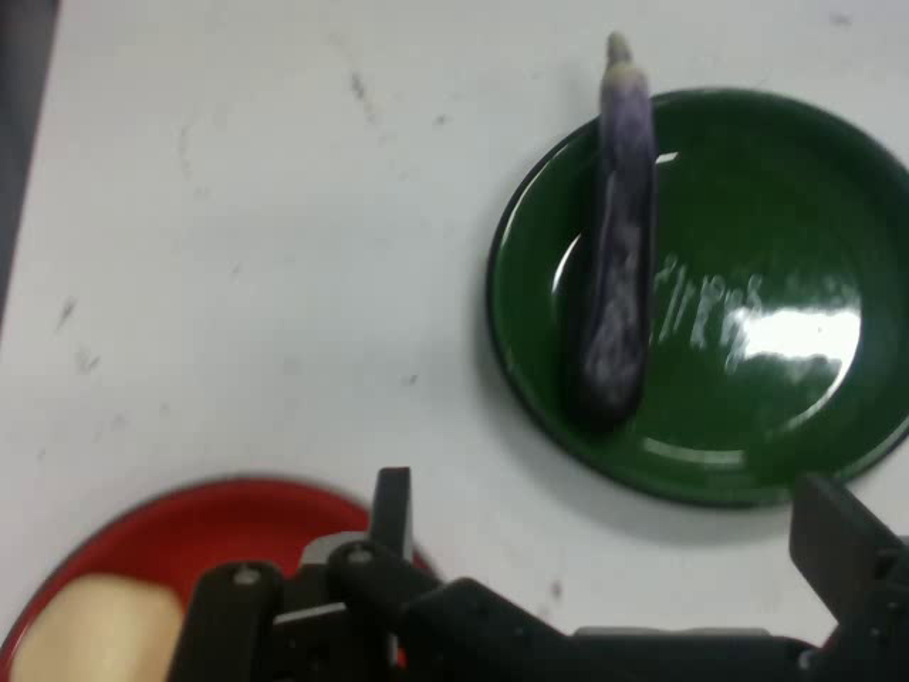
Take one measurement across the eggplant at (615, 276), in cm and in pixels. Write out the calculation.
Physical size ≈ 18.6 cm
Opposite edges: (601, 428), (635, 66)
Size in the image = √((635 − 601)² + (428 − 66)²) = 364 px
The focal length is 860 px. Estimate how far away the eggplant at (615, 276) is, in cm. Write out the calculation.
Depth = focal length × physical size ÷ size in the image = 860 × 18.6 ÷ 364 = 43.9 cm
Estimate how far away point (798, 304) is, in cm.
43.8
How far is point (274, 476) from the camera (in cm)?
45.3
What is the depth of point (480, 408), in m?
0.45
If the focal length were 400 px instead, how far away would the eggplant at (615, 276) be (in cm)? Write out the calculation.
Depth = focal length × physical size ÷ size in the image = 400 × 18.6 ÷ 364 = 20.4 cm
